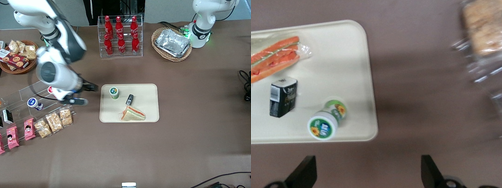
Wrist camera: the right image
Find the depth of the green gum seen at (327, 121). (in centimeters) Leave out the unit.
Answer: 33.0
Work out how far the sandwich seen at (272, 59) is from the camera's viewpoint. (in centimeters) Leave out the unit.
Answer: 32.2
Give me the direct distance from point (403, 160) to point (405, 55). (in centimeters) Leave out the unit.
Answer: 25.8
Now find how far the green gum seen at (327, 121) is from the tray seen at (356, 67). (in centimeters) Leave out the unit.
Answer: 12.3
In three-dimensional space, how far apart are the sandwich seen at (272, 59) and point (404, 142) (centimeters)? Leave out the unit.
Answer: 32.4
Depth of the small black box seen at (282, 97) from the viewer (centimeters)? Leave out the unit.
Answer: 35.9
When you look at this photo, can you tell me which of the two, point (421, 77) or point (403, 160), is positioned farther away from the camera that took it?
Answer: point (403, 160)
